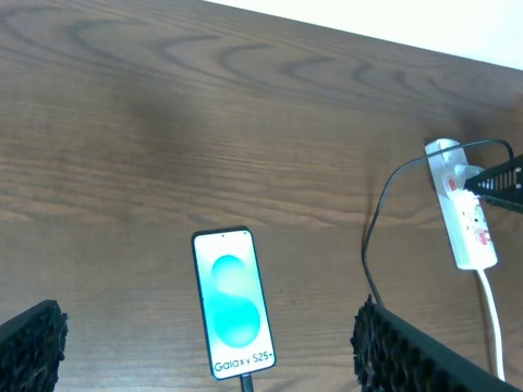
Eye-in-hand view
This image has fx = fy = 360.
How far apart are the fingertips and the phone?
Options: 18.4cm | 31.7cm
31.7cm
